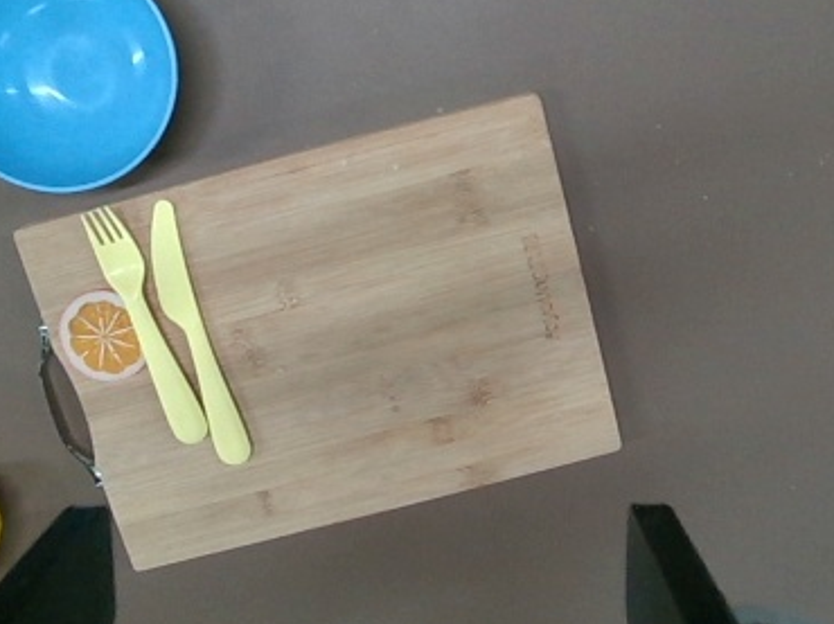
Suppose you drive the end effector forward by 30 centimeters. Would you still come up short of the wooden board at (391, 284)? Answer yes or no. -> yes
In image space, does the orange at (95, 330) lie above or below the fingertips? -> above
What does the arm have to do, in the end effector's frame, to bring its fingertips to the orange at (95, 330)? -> 19.2 centimeters to the left, then 5.3 centimeters down, then 36.4 centimeters forward
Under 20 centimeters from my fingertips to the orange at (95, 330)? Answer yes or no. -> no
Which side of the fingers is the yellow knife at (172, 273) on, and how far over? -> 14.3 centimeters to the left
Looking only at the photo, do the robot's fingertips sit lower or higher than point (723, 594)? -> higher
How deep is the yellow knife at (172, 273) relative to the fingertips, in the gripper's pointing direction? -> 36.2 centimeters
